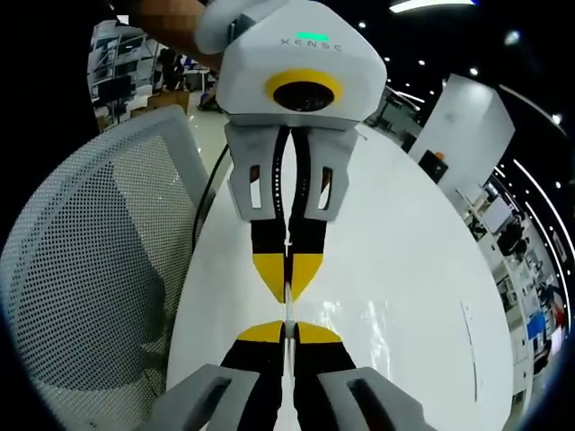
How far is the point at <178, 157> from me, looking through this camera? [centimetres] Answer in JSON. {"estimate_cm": 21.0}
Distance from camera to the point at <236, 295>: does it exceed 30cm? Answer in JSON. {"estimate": false}
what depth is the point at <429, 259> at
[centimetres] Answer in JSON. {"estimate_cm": 37.7}
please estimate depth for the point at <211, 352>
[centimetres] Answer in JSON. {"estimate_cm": 15.2}
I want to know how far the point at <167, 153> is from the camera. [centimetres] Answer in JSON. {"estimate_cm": 19.1}
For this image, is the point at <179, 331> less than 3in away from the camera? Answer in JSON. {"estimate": false}
